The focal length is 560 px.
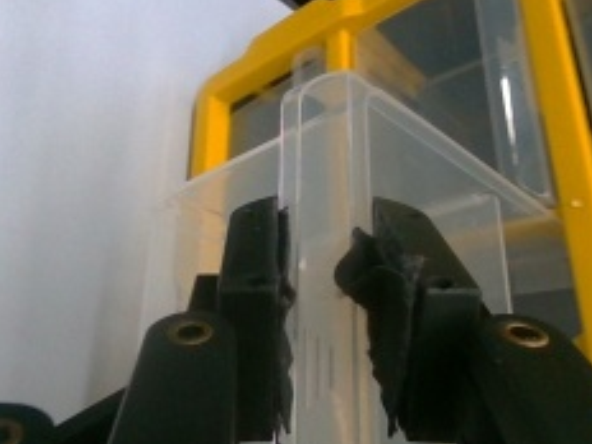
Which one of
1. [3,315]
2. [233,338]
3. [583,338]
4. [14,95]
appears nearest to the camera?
[233,338]

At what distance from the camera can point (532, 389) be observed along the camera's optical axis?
0.210 feet

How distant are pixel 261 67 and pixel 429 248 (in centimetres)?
24.6

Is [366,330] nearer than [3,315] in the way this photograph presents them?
Yes

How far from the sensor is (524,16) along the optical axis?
0.211 metres

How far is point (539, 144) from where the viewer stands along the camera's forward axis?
7.60 inches

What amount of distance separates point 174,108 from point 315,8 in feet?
0.354

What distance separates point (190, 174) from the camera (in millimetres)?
337

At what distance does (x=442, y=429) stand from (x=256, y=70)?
265 mm

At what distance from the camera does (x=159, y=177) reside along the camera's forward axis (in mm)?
320

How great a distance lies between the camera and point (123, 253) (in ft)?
0.956

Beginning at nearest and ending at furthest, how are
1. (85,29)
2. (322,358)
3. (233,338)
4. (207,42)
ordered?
(233,338), (322,358), (85,29), (207,42)

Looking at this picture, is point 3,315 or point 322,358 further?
point 3,315

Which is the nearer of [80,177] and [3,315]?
[3,315]

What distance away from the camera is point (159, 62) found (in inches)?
13.39

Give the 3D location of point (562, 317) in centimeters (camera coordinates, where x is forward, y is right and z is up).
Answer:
(18.4, 8.6, -3.1)

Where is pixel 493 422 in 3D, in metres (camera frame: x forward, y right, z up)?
(0.069, 0.024, -0.024)

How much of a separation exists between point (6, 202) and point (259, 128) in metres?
0.140

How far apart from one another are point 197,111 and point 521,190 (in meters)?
0.213

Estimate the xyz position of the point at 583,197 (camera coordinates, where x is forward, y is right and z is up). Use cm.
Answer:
(18.0, 9.1, 0.8)

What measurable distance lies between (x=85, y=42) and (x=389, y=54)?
16.8 cm

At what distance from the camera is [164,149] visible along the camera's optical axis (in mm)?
328

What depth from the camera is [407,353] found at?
3.18 inches
